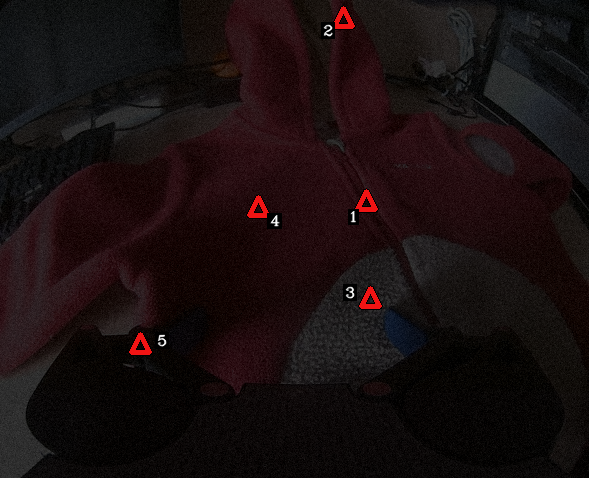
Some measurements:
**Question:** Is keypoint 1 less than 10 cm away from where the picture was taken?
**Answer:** no

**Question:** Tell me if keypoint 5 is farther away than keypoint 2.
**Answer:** no

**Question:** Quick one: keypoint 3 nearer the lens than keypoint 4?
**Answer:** yes

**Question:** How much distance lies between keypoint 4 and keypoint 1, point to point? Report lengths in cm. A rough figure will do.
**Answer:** about 9 cm

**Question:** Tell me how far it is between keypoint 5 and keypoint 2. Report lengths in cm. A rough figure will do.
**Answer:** about 31 cm

